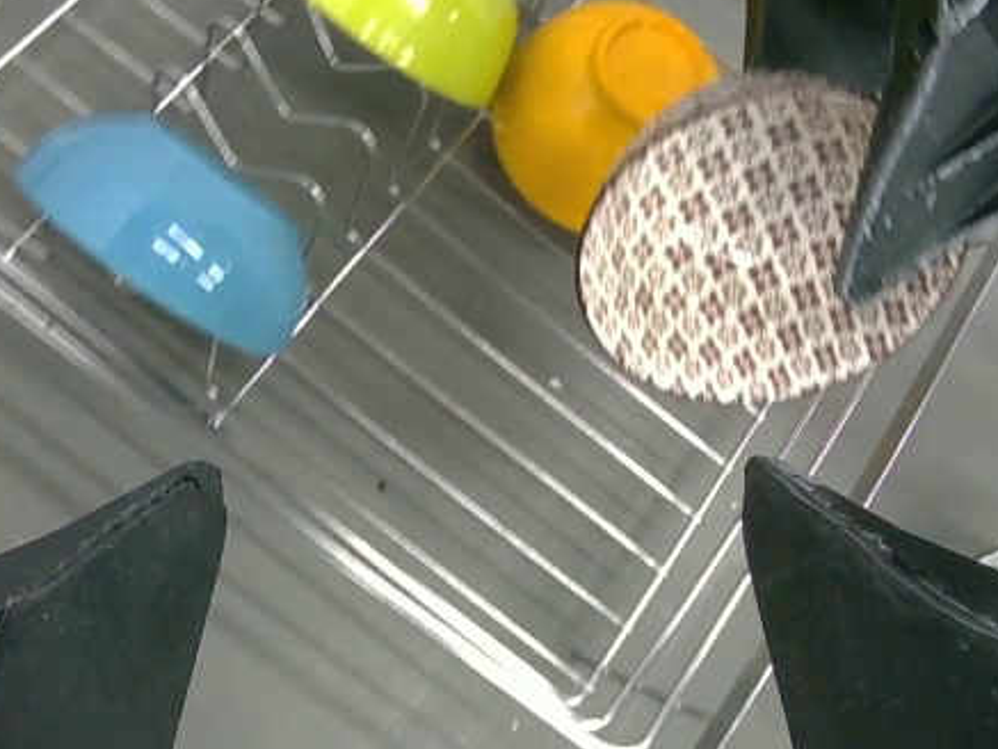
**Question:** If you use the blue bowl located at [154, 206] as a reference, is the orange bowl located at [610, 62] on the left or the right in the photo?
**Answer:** right

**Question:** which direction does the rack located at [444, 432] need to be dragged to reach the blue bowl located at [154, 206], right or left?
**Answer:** left

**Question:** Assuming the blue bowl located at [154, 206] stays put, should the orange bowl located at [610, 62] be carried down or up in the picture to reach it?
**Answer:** down

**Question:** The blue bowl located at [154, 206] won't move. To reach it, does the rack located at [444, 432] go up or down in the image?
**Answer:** up

